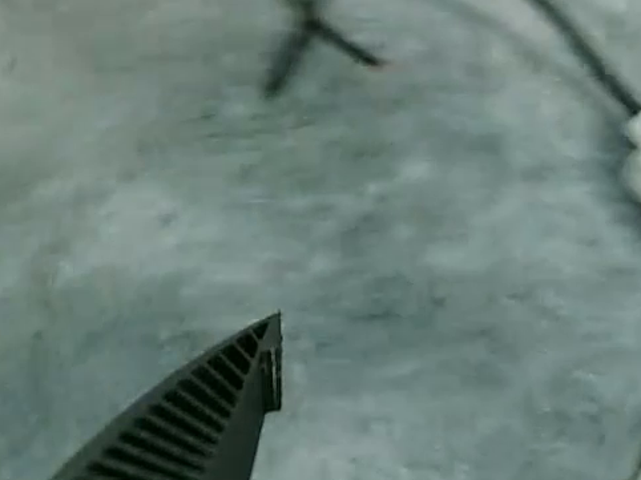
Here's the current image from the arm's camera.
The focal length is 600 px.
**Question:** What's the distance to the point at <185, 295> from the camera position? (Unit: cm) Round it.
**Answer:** About 19 cm

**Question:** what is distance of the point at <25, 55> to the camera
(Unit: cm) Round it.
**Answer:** About 23 cm

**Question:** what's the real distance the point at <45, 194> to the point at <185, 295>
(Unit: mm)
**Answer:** About 67 mm

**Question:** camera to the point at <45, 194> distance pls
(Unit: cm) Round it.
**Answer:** About 21 cm

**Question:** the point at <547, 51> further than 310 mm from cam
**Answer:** No

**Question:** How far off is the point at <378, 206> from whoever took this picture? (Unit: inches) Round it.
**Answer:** About 7 in

